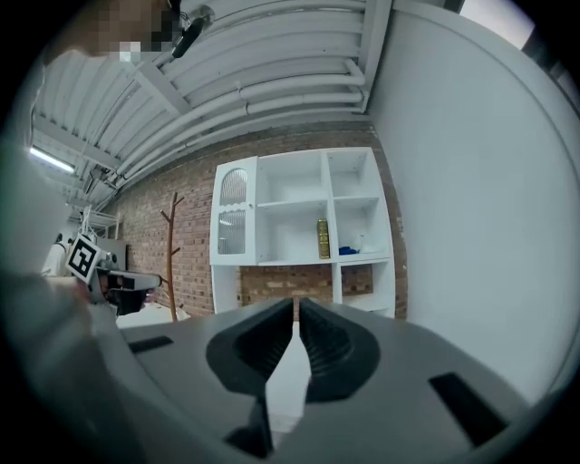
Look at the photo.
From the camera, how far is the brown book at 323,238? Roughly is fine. 0.74 m
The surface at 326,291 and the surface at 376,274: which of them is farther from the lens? The surface at 326,291
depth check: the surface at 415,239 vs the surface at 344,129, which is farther The surface at 344,129
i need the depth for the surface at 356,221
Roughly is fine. 0.88 m
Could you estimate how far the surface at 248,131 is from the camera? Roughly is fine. 1.24 m
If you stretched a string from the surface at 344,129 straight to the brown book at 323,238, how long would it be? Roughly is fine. 1.14 m
